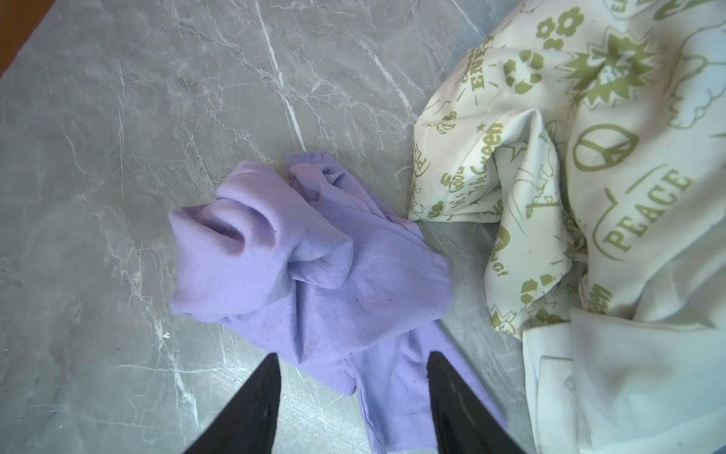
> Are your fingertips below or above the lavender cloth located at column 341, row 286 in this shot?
Below.
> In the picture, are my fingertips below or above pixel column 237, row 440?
Above.
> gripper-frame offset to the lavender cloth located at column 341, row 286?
Left 8mm / down 36mm / forward 84mm.
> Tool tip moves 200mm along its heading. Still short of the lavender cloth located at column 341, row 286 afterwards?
No.
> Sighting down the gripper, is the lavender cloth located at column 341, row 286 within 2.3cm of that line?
No.
